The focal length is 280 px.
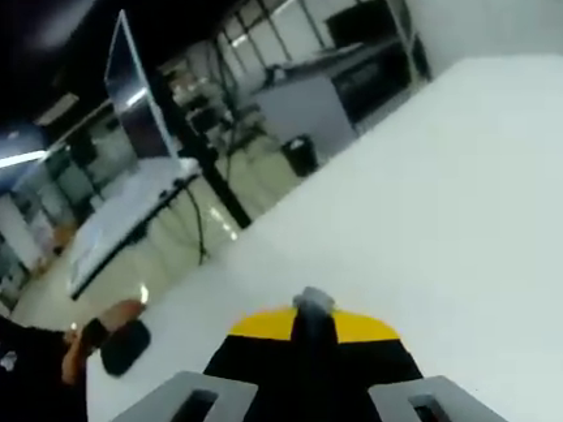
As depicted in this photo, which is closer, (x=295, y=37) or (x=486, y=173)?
(x=486, y=173)

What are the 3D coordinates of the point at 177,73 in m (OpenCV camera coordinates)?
(-1.973, -2.471, 4.387)

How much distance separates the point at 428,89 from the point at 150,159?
25.03 inches

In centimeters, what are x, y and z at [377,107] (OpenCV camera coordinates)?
(75.4, -81.5, 198.2)

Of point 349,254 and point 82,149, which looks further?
point 82,149

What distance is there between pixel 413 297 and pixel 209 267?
289 mm

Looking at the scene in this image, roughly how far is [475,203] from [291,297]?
0.217 m

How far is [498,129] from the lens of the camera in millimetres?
303

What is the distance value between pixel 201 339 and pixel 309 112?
6.664ft

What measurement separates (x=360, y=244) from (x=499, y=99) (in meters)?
0.396

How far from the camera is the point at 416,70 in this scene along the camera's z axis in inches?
78.61

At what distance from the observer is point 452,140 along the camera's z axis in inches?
13.64

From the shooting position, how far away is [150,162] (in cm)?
45.6

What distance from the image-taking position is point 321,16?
3.120 meters

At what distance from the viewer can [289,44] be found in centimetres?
395.4

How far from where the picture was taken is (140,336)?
30.9 centimetres

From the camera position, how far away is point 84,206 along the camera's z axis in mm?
3491

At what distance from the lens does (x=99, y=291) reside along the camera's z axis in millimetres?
2455

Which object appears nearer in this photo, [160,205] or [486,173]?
[486,173]

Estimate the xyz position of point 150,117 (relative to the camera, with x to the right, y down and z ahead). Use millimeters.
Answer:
(-182, -122, 332)

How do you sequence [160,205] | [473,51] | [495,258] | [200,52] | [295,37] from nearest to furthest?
[495,258] → [160,205] → [473,51] → [295,37] → [200,52]

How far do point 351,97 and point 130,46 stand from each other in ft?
6.045

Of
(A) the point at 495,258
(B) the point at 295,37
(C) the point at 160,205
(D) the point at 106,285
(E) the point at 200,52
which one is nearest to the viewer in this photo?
(A) the point at 495,258
